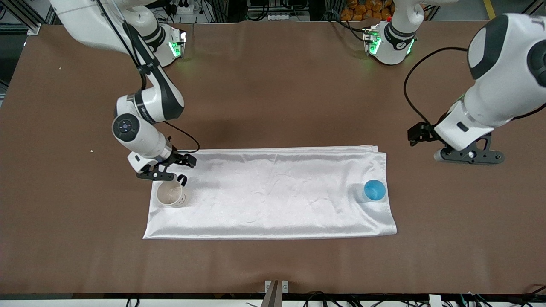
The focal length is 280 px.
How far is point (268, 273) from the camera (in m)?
0.963
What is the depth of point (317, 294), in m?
0.938
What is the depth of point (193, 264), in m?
0.984
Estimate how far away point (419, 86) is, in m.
1.215
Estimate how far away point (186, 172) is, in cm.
110.2
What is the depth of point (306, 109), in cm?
118.2
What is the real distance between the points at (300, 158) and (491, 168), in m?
0.742
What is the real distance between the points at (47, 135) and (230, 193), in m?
0.820
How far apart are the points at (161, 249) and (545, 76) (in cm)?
109.0
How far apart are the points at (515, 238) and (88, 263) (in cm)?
151.3
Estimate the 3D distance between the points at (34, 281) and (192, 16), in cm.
202.5
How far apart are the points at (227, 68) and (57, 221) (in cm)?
90.1
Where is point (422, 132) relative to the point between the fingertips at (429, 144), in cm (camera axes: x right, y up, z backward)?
-6.7, 2.2, 9.5
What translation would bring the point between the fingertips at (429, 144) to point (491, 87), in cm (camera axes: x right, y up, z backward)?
-5.4, 8.1, 27.5
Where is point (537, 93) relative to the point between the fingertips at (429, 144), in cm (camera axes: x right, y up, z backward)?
-2.7, 6.1, 32.2
